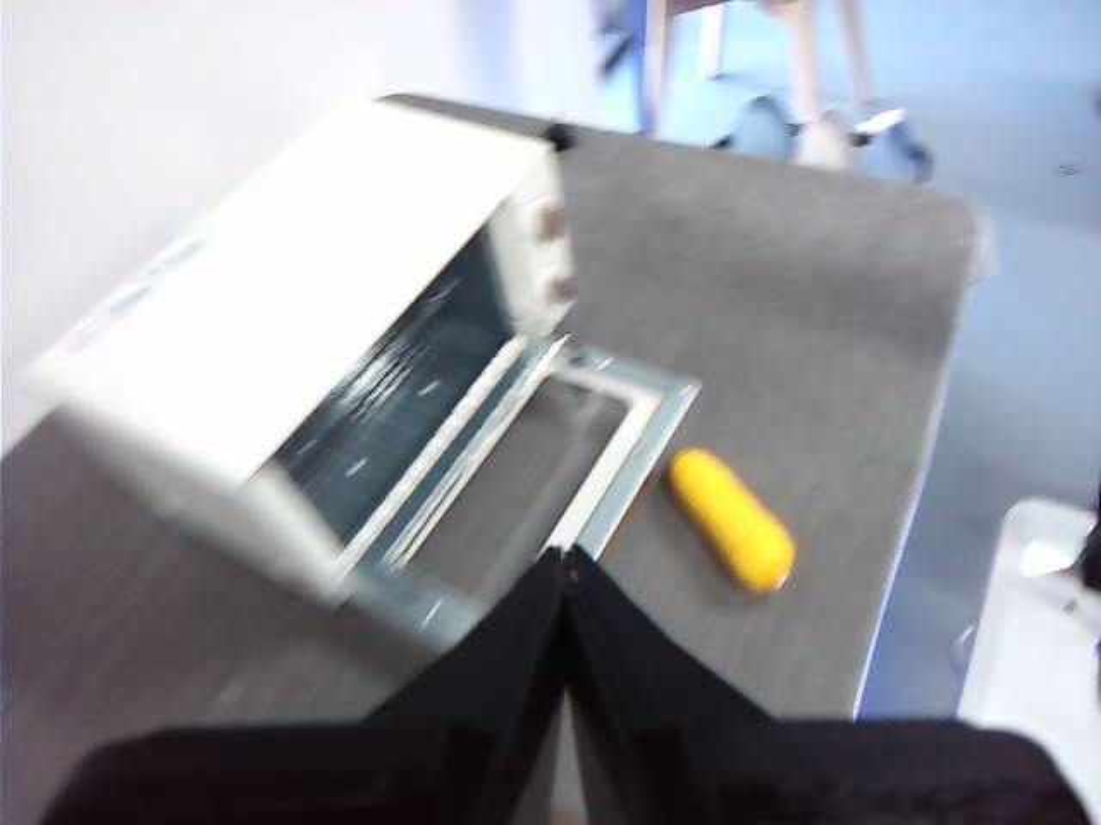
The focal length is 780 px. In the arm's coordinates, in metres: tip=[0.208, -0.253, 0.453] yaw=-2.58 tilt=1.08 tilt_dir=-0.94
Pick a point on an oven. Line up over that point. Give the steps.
Oven: at (329, 329)
Going straight down, the gripper lands: below the image
Offset right in the image ≈ -0.186 m
Offset up in the image ≈ 0.322 m
Image right, in the arm's axes = (cos(yaw), sin(yaw)) = (cos(-2.58), sin(-2.58)) = (-0.846, -0.533)
Image up, in the arm's axes = (-sin(yaw), cos(yaw)) = (0.533, -0.846)
Move = offset right * image right + offset up * image up = -0.186 * (-0.846, -0.533) + 0.322 * (0.533, -0.846) = (0.329, -0.173) m
Goal = tip + move = (0.208, -0.253) + (0.329, -0.173) = (0.537, -0.426) m
Distance to move = sqrt(0.329^2 + (-0.173)^2) = 0.372 m
Lined up to begin with (within 0.02 m)? 0.372 >= 0.02, so no
